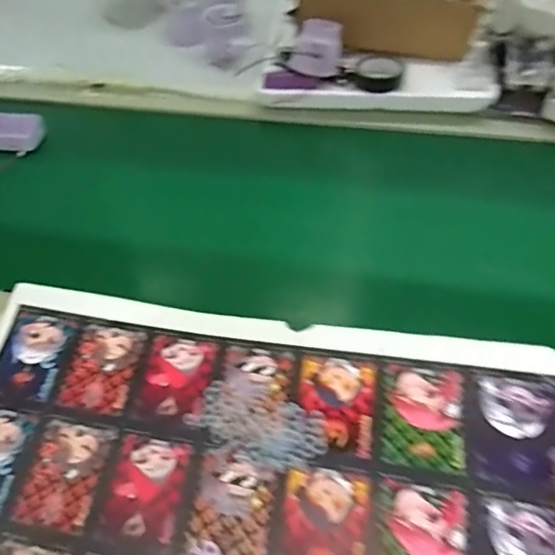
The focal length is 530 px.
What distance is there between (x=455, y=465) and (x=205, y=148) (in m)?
0.477

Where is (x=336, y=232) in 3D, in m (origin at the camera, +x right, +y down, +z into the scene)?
(0.077, -0.060, 0.728)

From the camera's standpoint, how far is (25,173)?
0.659 metres

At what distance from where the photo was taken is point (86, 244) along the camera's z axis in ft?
2.362

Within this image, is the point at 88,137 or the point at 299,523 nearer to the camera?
the point at 299,523

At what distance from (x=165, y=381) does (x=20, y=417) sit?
0.123m

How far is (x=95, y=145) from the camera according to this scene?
674 millimetres

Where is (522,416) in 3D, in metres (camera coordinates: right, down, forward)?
(0.182, 0.104, 0.423)

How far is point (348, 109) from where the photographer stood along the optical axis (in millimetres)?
652

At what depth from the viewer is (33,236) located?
701 mm

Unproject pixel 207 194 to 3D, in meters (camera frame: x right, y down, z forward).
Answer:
(-0.096, -0.112, 0.715)

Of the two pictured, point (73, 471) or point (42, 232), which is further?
point (42, 232)

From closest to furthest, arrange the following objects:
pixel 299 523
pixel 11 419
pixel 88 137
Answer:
pixel 299 523
pixel 11 419
pixel 88 137

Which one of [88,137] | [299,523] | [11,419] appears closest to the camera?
[299,523]

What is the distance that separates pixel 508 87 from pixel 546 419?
0.410 meters

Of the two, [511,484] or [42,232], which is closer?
[511,484]

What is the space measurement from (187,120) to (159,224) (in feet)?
0.473

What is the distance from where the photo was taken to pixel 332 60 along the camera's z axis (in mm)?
641

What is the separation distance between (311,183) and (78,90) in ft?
1.152

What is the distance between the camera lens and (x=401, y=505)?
388 millimetres

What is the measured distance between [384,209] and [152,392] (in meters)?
0.415

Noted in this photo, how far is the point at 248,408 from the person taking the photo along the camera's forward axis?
0.430 m

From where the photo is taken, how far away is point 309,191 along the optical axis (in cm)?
72.1
